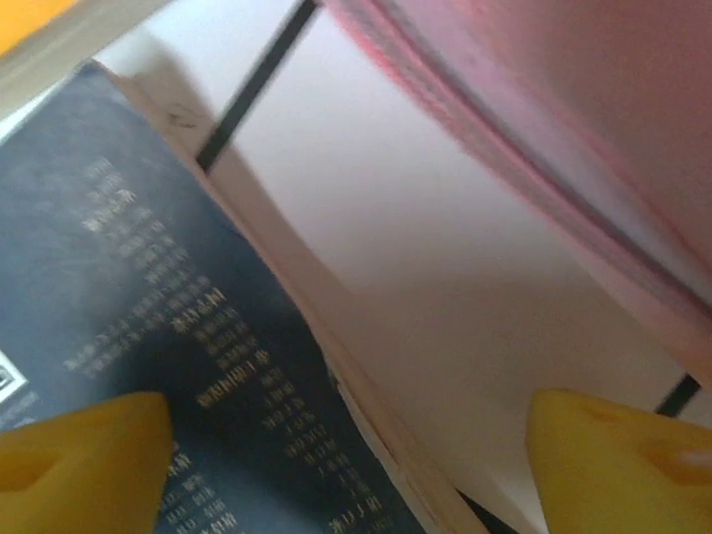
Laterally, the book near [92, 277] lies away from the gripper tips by 0.048 meters left.
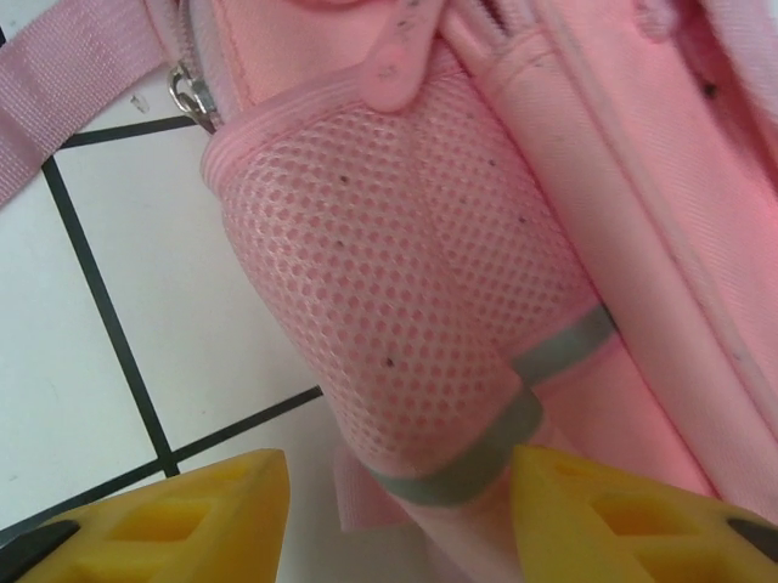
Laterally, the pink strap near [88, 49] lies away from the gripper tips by 0.093 meters left.
